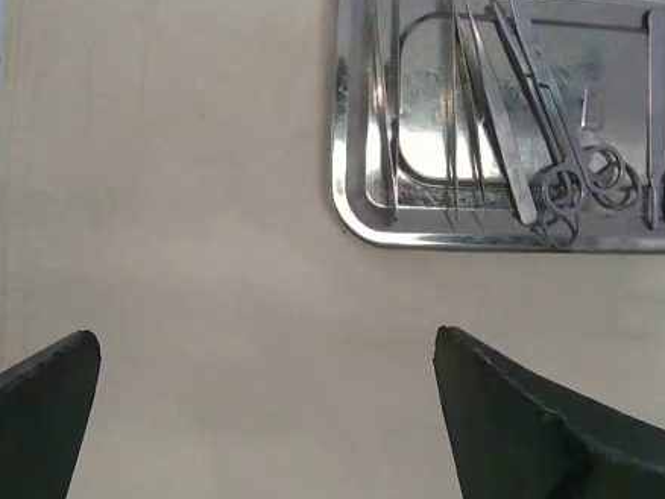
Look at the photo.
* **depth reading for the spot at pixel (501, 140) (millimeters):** 333
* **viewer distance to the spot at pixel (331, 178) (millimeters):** 317
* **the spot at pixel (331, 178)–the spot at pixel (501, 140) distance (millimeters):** 98
